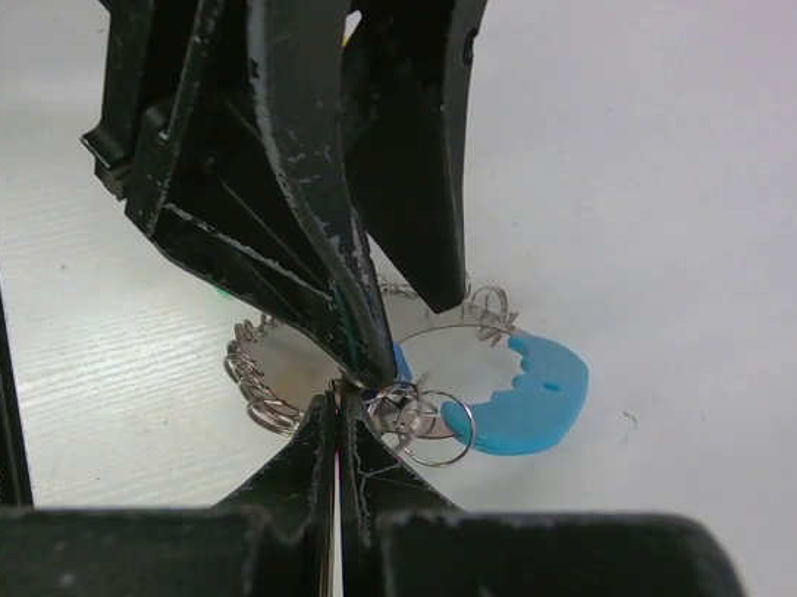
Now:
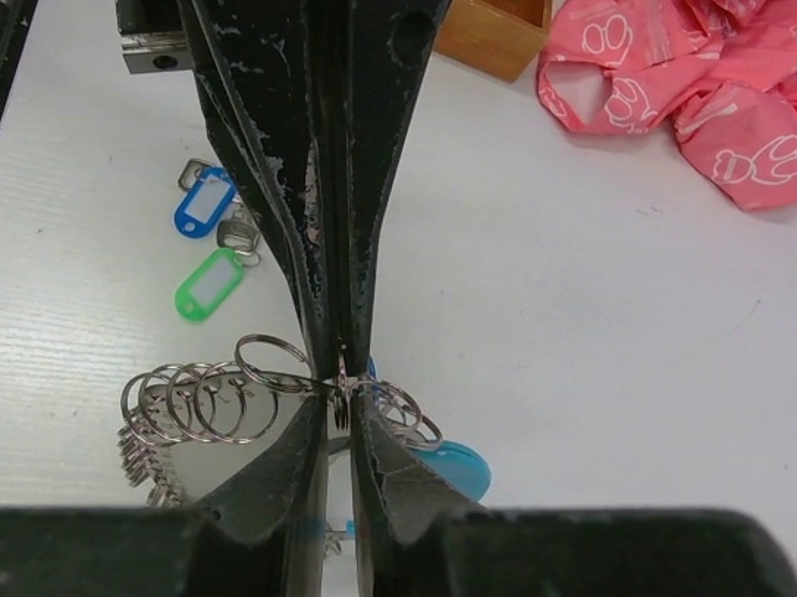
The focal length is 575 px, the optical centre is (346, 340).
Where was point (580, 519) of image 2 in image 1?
on the gripper
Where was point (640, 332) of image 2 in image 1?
[705, 119]
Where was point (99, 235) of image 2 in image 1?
[116, 249]
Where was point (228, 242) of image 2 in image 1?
hidden
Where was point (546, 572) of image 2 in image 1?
on the gripper
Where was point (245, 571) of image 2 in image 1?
on the gripper
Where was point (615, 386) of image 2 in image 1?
[694, 190]
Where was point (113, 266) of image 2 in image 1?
[142, 272]
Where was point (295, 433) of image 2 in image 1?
on the gripper
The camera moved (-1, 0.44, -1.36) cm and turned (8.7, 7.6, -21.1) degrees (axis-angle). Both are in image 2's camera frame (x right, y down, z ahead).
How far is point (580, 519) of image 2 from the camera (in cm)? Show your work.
In image 1: it moves with the camera, so can't triangulate
Depth ≈ 3.4 cm
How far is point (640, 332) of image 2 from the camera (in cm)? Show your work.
In image 1: (705, 119)
Lens distortion: small
With the camera's turn undone = (705, 119) rotated by (-8.7, -7.6, 21.1) degrees = (633, 339)
Disparity in x = 633 − 640 = -7 px, too small to triangulate
Depth ≈ 40.7 cm
